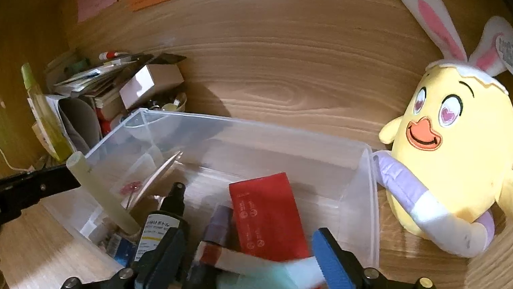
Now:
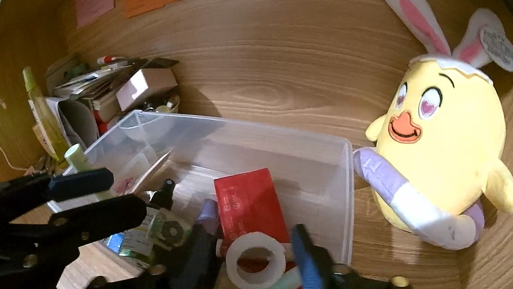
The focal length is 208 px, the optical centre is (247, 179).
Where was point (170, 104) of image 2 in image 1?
[177, 101]
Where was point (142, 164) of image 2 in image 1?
[147, 166]
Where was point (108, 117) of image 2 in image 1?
[111, 116]
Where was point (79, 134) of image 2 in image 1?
[80, 133]
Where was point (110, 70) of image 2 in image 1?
[113, 66]
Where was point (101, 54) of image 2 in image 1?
[104, 49]
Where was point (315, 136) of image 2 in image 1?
[335, 140]
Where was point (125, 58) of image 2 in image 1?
[128, 53]
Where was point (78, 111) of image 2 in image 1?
[79, 109]
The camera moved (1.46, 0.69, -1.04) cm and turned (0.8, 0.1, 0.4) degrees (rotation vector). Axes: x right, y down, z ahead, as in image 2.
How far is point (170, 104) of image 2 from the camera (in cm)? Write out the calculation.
Same point in image 1: (177, 101)
Lens distortion: too large to triangulate
Depth by eye ≈ 27.3 cm
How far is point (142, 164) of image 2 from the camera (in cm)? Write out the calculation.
Same point in image 1: (147, 166)
Lens distortion: too large to triangulate
Depth by eye ≈ 25.8 cm
